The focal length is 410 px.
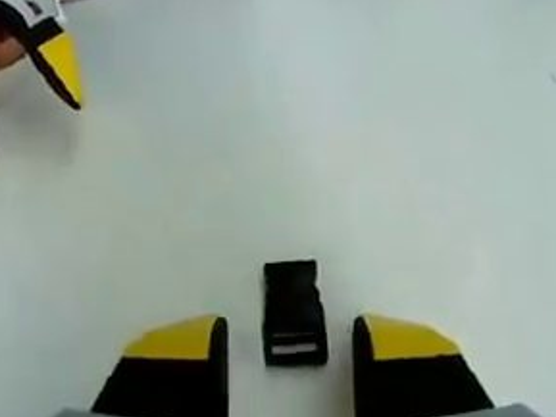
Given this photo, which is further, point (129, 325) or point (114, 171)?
point (114, 171)

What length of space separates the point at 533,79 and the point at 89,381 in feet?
1.127

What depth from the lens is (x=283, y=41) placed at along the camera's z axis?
0.329 metres

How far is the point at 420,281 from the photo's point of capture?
0.503 feet

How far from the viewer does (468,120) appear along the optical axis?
0.751 feet

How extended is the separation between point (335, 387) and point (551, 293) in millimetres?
96

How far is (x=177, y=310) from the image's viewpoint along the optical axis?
0.497ft

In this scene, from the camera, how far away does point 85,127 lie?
9.76 inches

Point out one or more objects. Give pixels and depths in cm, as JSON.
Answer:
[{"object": "small black plastic buckle", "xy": [295, 310], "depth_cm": 13.5}, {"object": "white table", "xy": [510, 110], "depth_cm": 23.5}]

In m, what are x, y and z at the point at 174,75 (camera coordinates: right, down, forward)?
(-0.081, -0.100, 0.293)

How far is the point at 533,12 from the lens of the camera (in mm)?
391

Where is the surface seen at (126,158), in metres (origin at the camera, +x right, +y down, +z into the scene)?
(-0.087, -0.027, 0.221)

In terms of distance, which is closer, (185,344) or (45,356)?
(185,344)

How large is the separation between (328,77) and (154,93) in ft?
0.411

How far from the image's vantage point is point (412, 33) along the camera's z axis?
1.084 feet

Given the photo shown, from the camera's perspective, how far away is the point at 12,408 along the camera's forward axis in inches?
4.61

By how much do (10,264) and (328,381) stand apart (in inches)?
6.05

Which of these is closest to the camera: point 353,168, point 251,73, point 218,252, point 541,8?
point 218,252
